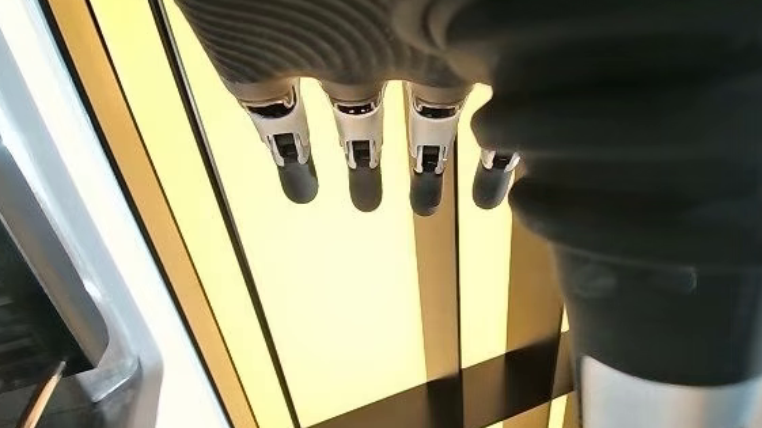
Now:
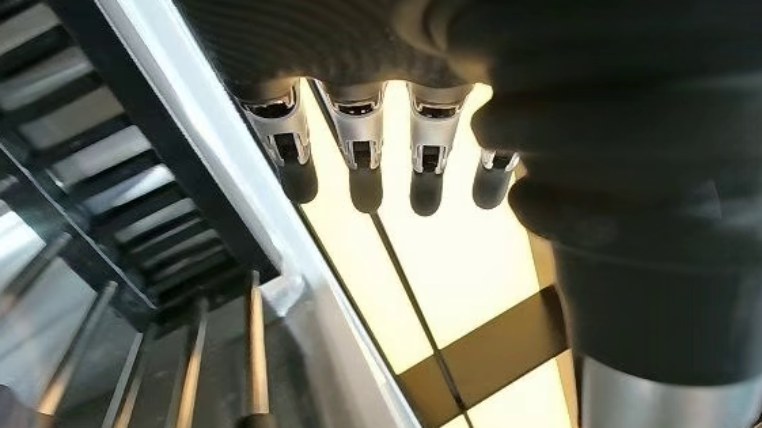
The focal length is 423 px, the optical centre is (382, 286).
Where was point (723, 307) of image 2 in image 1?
on the gripper
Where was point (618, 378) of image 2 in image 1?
on the gripper
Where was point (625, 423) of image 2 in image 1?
on the gripper
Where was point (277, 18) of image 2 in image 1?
on the gripper
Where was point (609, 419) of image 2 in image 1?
on the gripper
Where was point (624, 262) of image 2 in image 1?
on the gripper
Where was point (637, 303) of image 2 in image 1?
on the gripper
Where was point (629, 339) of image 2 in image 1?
on the gripper
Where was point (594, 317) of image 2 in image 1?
on the gripper
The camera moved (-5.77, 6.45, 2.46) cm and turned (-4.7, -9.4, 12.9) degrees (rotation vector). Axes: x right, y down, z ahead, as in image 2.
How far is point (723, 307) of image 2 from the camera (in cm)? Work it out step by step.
Same point in image 1: it moves with the camera, so can't triangulate
Depth by eye ≈ 6.1 cm
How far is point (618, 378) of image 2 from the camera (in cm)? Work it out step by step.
Same point in image 1: it moves with the camera, so can't triangulate
Depth by eye ≈ 7.8 cm
